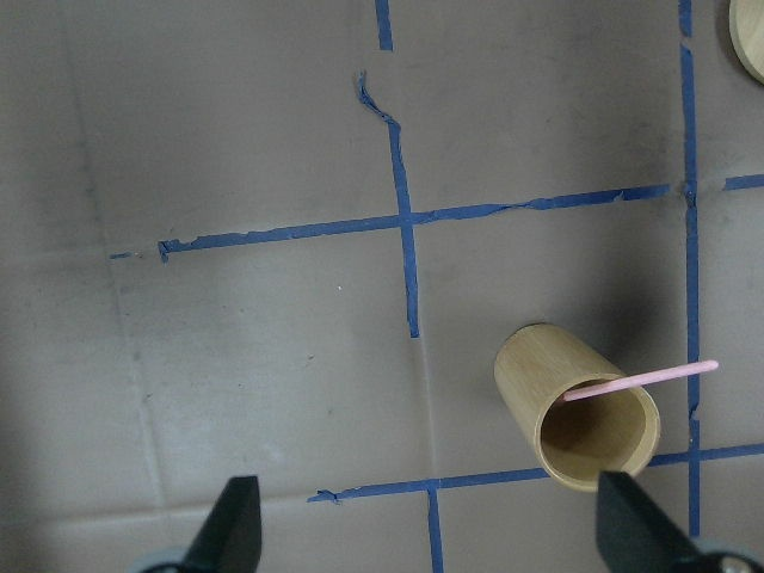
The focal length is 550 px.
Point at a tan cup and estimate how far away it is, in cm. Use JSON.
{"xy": [579, 438], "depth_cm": 42.3}
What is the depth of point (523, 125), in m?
0.447
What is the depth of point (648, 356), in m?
0.480
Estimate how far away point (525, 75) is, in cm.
44.0
